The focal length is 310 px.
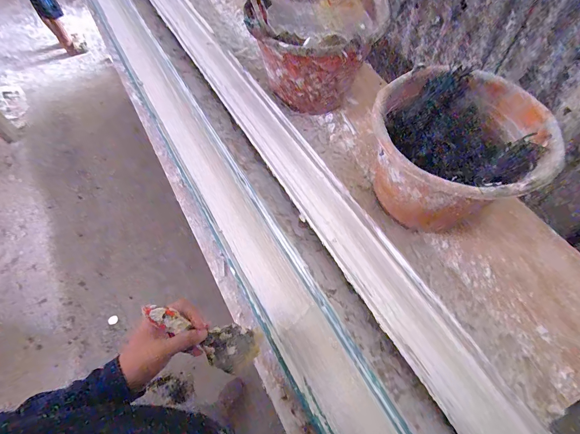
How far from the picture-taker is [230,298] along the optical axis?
1.745 ft

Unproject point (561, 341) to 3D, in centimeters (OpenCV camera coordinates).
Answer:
(43.2, 19.8, 49.7)

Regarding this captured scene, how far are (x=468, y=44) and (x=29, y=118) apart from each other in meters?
2.381

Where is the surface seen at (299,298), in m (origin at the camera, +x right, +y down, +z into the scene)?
(0.015, 0.126, 0.489)

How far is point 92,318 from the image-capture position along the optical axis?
4.456 ft

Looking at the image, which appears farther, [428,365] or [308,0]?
[308,0]

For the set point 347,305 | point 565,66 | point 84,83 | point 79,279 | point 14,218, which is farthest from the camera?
point 84,83

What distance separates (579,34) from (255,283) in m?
1.003

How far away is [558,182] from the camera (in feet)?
2.252

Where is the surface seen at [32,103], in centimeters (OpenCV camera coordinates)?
(-160.9, -71.2, 198.6)

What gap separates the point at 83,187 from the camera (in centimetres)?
167.3

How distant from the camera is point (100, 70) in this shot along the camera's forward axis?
7.558ft

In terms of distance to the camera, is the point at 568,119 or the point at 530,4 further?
the point at 530,4

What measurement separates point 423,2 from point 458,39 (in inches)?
8.00

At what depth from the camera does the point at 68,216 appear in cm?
155.7

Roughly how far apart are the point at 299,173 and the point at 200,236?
227 mm

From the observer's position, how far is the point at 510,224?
22.23 inches

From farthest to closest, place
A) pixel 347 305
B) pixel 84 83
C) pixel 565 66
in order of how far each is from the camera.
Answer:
pixel 84 83, pixel 565 66, pixel 347 305

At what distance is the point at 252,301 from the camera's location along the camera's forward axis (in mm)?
499

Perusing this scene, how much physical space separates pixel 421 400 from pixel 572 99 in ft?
2.197

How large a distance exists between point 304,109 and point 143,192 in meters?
1.242

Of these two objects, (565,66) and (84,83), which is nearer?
(565,66)

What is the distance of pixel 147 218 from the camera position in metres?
1.594
